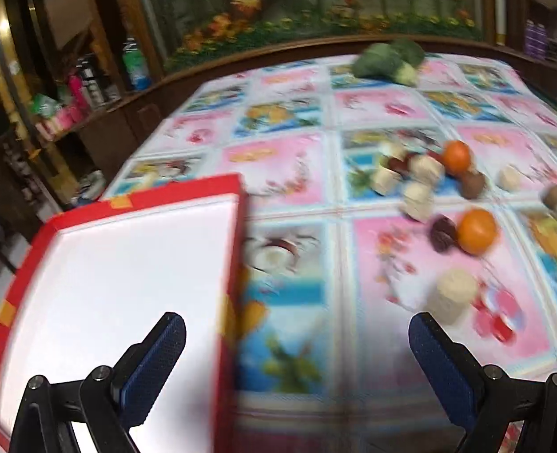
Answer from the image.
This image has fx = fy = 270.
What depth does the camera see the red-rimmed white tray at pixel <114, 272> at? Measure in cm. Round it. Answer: The camera is 20 cm from the red-rimmed white tray at pixel <114, 272>.
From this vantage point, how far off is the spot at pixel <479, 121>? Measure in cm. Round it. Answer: I'd say 27 cm.
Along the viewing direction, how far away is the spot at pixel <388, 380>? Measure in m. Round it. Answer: The spot at pixel <388, 380> sits about 0.11 m away.
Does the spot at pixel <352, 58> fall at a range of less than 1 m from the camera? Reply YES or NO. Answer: YES.
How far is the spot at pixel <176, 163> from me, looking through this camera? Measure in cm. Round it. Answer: Around 33 cm.
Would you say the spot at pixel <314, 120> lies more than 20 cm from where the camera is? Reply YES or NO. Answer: YES.
